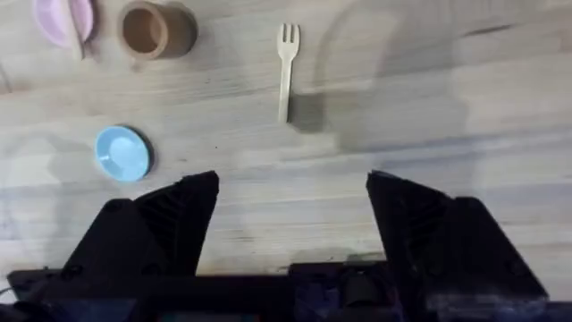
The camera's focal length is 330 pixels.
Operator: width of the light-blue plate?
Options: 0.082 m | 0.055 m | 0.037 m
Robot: 0.082 m
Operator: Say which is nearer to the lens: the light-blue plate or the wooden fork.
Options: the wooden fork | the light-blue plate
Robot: the wooden fork
